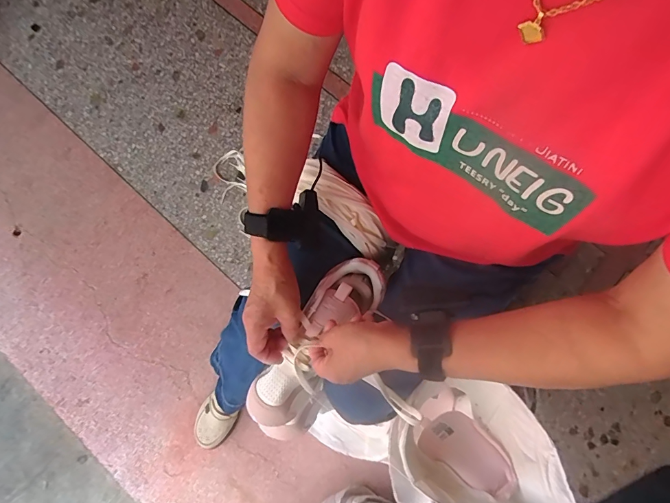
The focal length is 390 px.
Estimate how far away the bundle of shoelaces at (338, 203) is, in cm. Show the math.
Edges: (300, 176), (395, 248)
Real span ≈ 15.5 cm
Span in the image = √((395 - 300)² + (248 - 176)²) = 119 px
Depth = focal length · real span / span in the image = 390 · 15.5 / 119 = 50.8 cm
